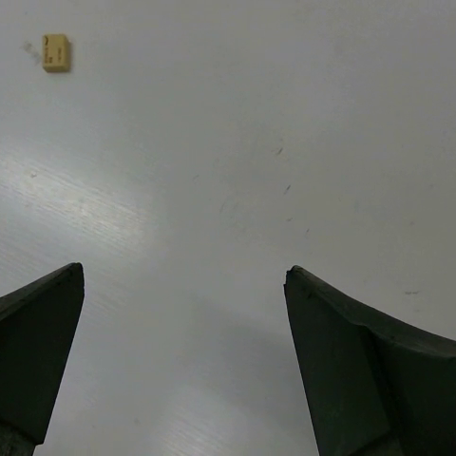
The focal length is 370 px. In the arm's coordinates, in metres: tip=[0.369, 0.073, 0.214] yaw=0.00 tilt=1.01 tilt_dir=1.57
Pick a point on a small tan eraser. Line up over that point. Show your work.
Small tan eraser: at (57, 47)
Spot straight below the gripper: (193, 275)
Error right in the picture: about -0.130 m
Error up in the picture: about 0.214 m
Picture right, in the arm's axes = (cos(yaw), sin(yaw)) = (cos(0.00), sin(0.00)) = (1.000, 0.000)
Picture up, in the arm's axes = (-sin(yaw), cos(yaw)) = (0.000, 1.000)
Move = error right * picture right + error up * picture up = -0.130 * (1.000, 0.000) + 0.214 * (0.000, 1.000) = (-0.130, 0.214) m
Goal = tip + move = (0.369, 0.073) + (-0.130, 0.214) = (0.239, 0.287) m
Distance to move = sqrt((-0.130)^2 + 0.214^2) = 0.250 m
Lined up before the move (within 0.02 m)? 0.250 >= 0.02, so no
